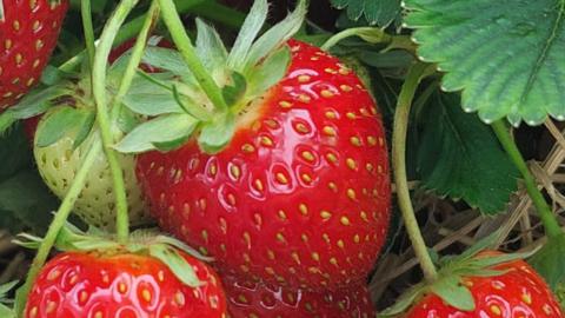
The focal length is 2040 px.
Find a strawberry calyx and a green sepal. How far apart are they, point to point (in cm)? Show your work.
Strawberry calyx: pixel (132, 246), depth ≈ 32.2 cm
Green sepal: pixel (157, 133), depth ≈ 32.8 cm
Offset across the image ≈ 1.8 cm
Depth offset = 32.8 - 32.2 = 0.6 cm
Straight-line distance = sqrt(offset across the image^2 + depth offset^2) = sqrt(1.8^2 + 0.6^2) = 1.9 cm
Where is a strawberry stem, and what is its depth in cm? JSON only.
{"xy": [401, 169], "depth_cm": 36.0}
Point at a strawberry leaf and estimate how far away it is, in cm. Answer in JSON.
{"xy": [464, 157], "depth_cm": 39.7}
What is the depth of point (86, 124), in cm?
35.1
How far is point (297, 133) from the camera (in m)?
0.34
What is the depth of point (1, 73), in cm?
35.0
